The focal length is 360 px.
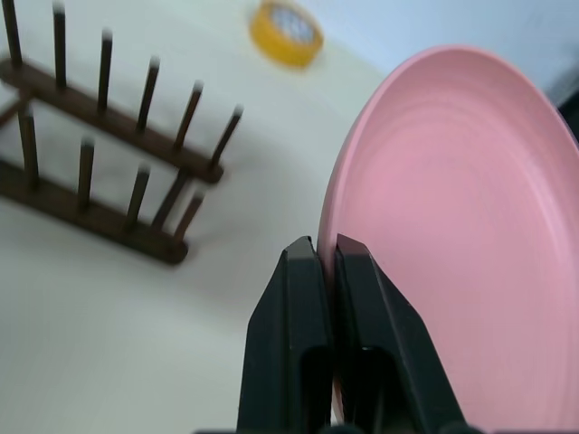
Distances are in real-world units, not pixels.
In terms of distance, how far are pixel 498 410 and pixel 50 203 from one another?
302 millimetres

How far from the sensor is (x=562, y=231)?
7.40 inches

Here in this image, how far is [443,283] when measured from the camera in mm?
144

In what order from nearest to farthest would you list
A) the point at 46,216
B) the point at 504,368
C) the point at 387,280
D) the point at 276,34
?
the point at 387,280 → the point at 504,368 → the point at 46,216 → the point at 276,34

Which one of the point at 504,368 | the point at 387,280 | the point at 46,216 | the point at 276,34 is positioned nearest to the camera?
the point at 387,280

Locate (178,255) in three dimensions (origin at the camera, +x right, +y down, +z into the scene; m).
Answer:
(-0.088, 0.031, 0.293)

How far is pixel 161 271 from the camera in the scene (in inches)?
11.70

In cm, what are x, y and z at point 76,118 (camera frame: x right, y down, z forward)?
(-18.8, -8.9, 31.6)

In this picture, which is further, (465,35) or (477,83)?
(465,35)

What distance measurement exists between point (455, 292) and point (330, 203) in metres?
0.09

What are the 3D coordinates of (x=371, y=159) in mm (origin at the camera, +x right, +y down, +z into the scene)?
(32, -22, 133)

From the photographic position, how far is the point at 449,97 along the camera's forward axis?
0.511 ft

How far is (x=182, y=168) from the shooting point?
1.116 ft

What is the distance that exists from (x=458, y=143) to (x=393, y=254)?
0.07m

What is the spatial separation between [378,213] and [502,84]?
9.6 cm

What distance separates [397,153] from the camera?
0.14 m

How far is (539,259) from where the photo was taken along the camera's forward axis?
7.12 inches

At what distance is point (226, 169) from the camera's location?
378 mm

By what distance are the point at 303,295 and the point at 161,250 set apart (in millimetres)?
242

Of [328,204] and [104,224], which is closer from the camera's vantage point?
[328,204]

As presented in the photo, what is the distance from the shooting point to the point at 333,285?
0.266ft

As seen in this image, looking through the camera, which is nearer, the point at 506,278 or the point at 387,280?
the point at 387,280
